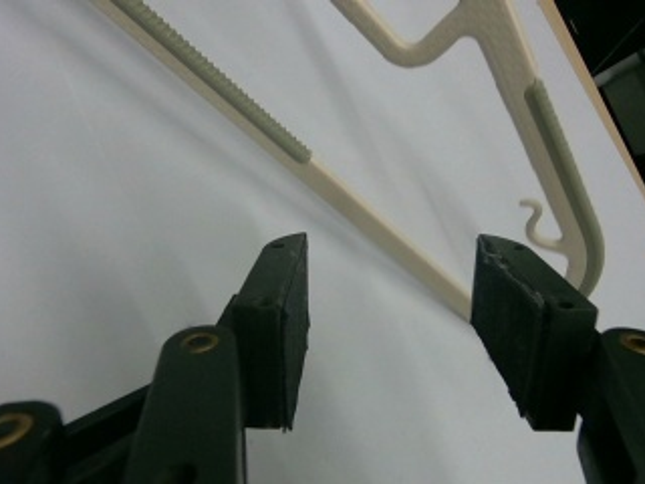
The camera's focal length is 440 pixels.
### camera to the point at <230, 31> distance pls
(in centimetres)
19.0

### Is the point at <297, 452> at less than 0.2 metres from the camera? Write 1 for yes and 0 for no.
1

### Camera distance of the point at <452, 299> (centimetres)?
20.1

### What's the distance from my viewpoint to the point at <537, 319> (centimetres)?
7.2

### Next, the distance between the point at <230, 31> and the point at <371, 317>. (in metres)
0.136

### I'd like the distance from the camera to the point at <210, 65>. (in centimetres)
16.6

